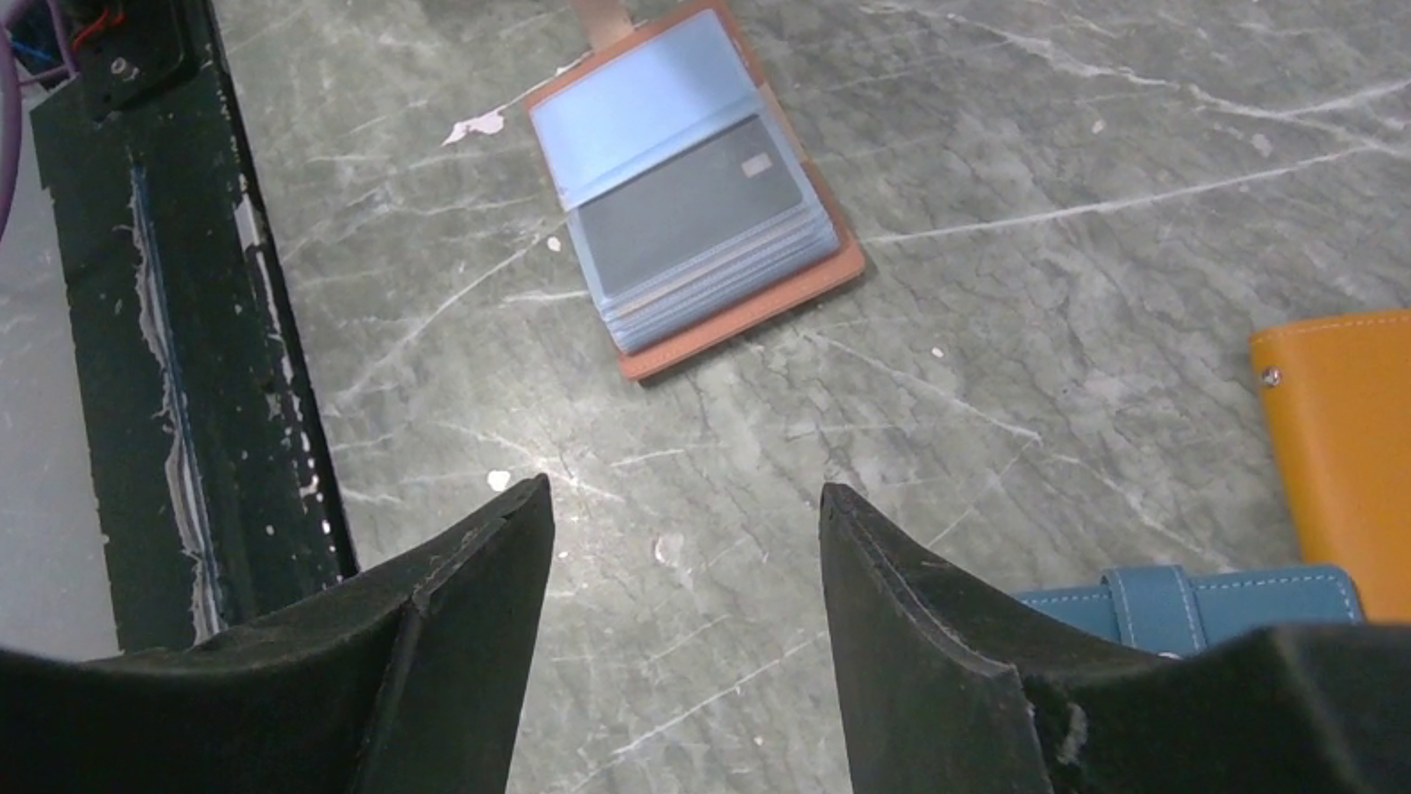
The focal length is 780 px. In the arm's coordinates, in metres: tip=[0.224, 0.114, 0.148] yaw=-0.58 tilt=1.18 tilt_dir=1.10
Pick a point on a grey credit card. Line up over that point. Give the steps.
Grey credit card: at (720, 189)
Going straight down, the gripper lands at: (800, 566)
Offset right in the picture: about -0.024 m
Offset up in the picture: about 0.146 m
Picture right, in the arm's axes = (cos(yaw), sin(yaw)) = (cos(-0.58), sin(-0.58)) = (0.836, -0.548)
Picture up, in the arm's axes = (-sin(yaw), cos(yaw)) = (0.548, 0.836)
Move = offset right * picture right + offset up * picture up = -0.024 * (0.836, -0.548) + 0.146 * (0.548, 0.836) = (0.060, 0.135) m
Target = tip + move = (0.224, 0.114) + (0.060, 0.135) = (0.284, 0.249) m
Distance to move = sqrt(0.060^2 + 0.135^2) = 0.148 m
Already lined up (within 0.02 m)? 0.148 >= 0.02, so no
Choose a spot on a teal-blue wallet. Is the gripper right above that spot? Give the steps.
Teal-blue wallet: at (1163, 610)
Going straight down, the gripper lands at: (800, 566)
Offset right in the picture: about 0.110 m
Offset up in the picture: about -0.018 m
Picture right, in the arm's axes = (cos(yaw), sin(yaw)) = (cos(-0.58), sin(-0.58)) = (0.836, -0.548)
Picture up, in the arm's axes = (-sin(yaw), cos(yaw)) = (0.548, 0.836)
Move = offset right * picture right + offset up * picture up = 0.110 * (0.836, -0.548) + (-0.018) * (0.548, 0.836) = (0.082, -0.075) m
Target = tip + move = (0.224, 0.114) + (0.082, -0.075) = (0.306, 0.039) m
Distance to move = sqrt(0.082^2 + (-0.075)^2) = 0.111 m
Lined up (within 0.02 m)? 0.111 >= 0.02, so no
